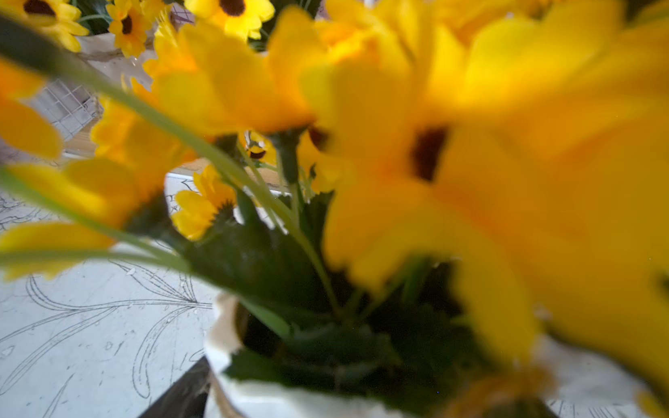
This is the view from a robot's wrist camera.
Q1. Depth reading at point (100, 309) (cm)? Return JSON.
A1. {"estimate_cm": 18.7}

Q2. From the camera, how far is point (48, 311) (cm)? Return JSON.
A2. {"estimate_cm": 19.0}

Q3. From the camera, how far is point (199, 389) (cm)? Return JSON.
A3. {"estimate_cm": 8.1}

